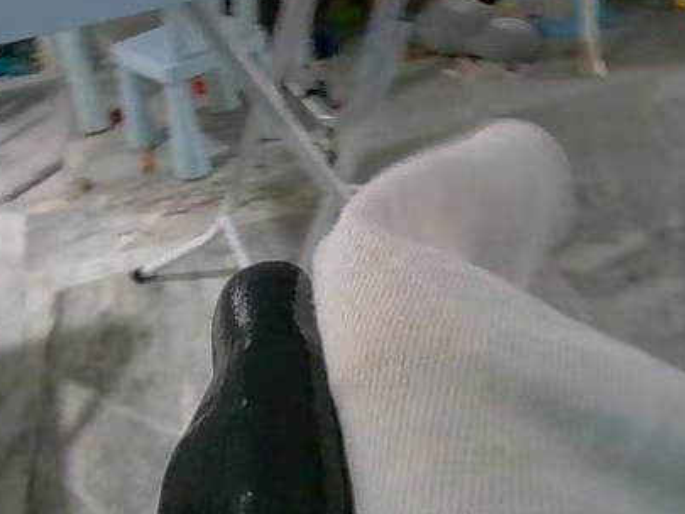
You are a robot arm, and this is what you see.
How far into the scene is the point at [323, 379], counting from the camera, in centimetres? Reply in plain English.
The point at [323, 379] is at a depth of 6.7 cm.
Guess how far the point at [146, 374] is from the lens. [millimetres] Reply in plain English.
Seen from the camera, the point at [146, 374] lies at a depth of 1077 mm.
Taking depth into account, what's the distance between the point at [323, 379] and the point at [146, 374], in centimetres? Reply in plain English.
The distance of the point at [323, 379] from the point at [146, 374] is about 107.1 cm.
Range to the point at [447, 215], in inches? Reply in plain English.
In this image, the depth of the point at [447, 215] is roughly 3.7 in.
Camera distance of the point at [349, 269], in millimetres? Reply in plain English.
Looking through the camera, the point at [349, 269] is about 73 mm away.
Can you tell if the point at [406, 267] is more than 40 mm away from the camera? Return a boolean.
true
